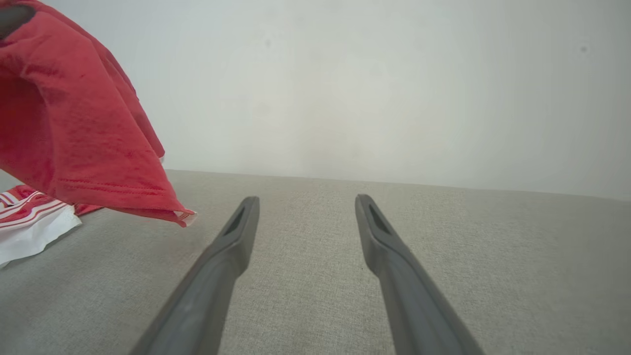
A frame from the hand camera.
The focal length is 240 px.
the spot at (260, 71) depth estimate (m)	0.54
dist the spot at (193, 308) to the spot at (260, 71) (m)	0.58
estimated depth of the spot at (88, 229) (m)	0.34
